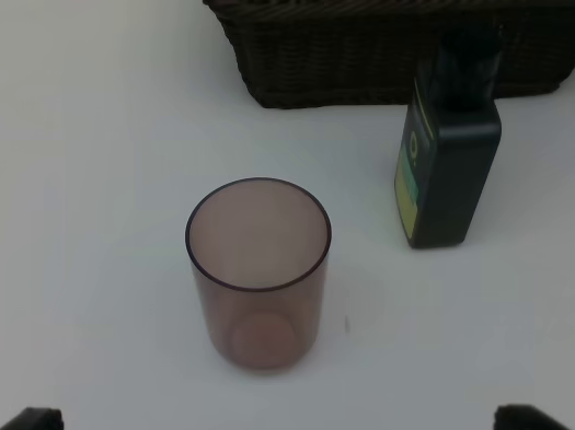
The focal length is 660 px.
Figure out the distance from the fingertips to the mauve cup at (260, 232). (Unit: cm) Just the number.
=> 23.9
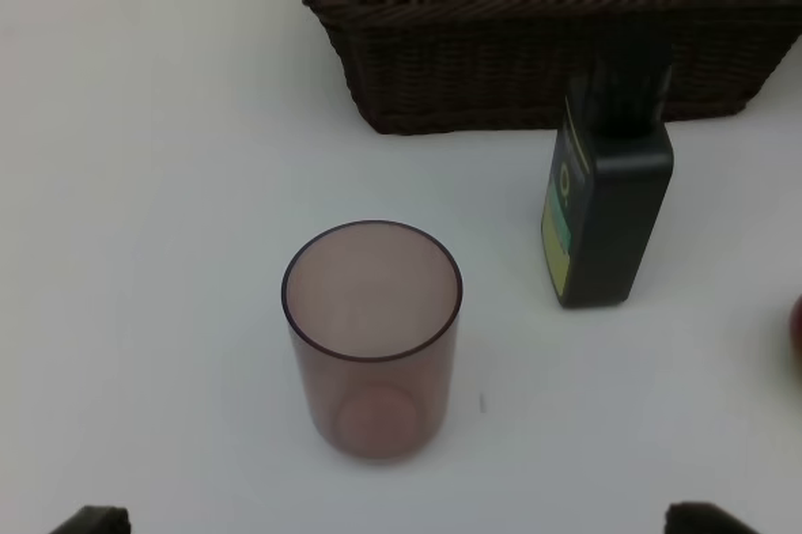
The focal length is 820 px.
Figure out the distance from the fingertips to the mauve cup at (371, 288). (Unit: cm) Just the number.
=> 24.3
